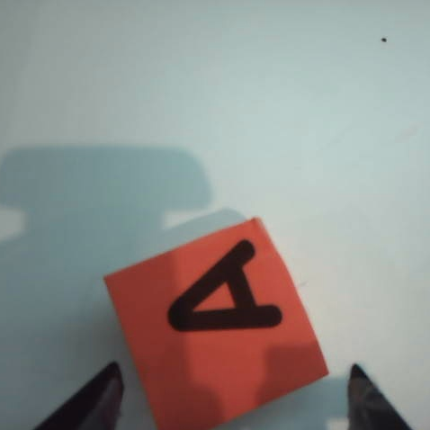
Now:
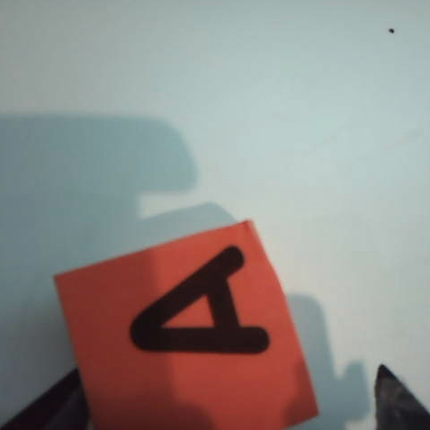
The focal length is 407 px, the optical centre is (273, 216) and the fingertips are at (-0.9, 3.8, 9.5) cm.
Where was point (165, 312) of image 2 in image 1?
[195, 299]
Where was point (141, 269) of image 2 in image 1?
[172, 265]
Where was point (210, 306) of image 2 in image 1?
[230, 291]
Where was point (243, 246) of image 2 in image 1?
[253, 240]
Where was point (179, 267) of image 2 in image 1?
[202, 261]
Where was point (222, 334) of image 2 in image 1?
[242, 313]
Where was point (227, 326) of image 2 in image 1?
[245, 306]
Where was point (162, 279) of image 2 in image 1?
[189, 272]
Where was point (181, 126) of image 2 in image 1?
[198, 146]
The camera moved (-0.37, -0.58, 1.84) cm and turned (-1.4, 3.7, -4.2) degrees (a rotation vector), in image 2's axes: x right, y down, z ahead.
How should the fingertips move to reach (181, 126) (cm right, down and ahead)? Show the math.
Match in image 1: (198, 146)
Lens distortion: small
Corrected for the turn = (198, 146) rotated by (1.4, -3.7, 4.2) degrees = (176, 128)
Shift in x = 176 − 181 = -5 px, too small to triangulate
Depth by eye ≈ 15.1 cm
Right of the camera = (x − centre x) × depth ÷ focal length = (181 − 273) × 15.1 ÷ 407 = -3.4 cm
Down from the camera = (y − centre y) × depth ÷ focal length = (126 − 216) × 15.1 ÷ 407 = -3.3 cm
Offset = (right, down, depth) − fingertips = (-3.4, -3.3, 15.1) − (-0.9, 3.8, 9.5) = (-2.5, -7.1, 5.6) cm
Would the fingertips close on that exact spot? no
